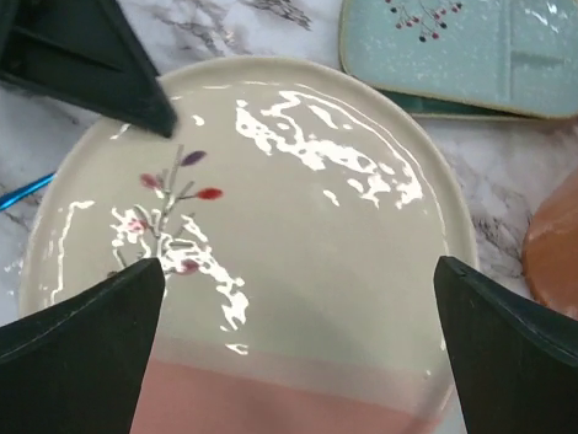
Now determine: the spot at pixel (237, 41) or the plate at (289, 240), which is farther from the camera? the spot at pixel (237, 41)
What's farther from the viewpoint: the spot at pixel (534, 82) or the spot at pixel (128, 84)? the spot at pixel (534, 82)
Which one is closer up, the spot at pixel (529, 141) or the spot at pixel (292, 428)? the spot at pixel (292, 428)
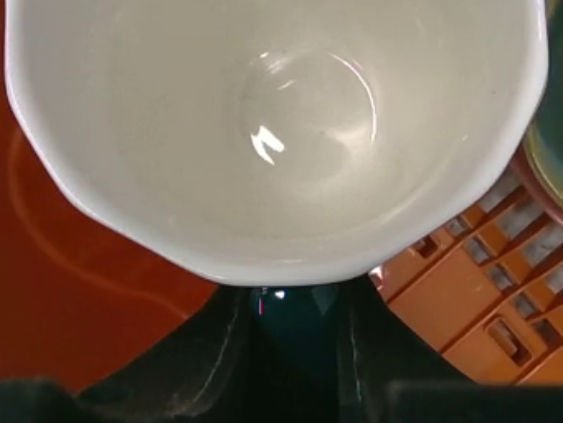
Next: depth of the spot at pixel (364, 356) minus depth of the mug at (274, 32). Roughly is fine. roughly -4 centimeters
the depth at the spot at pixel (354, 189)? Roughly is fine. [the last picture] roughly 13 centimeters
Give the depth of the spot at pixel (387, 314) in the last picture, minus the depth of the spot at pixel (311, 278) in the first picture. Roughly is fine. -13 centimeters
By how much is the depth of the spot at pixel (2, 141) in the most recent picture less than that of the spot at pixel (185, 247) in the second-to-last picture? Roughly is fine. 8 centimeters
